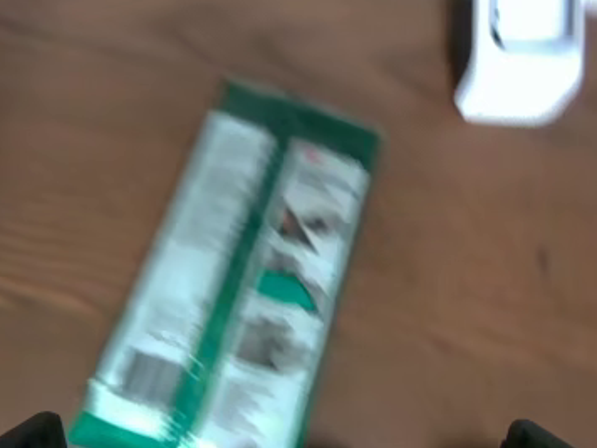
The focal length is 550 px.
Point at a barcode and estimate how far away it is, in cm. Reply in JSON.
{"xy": [155, 373], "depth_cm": 34.8}
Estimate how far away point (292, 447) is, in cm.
35.0
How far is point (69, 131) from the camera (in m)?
0.423
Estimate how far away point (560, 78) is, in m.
0.427
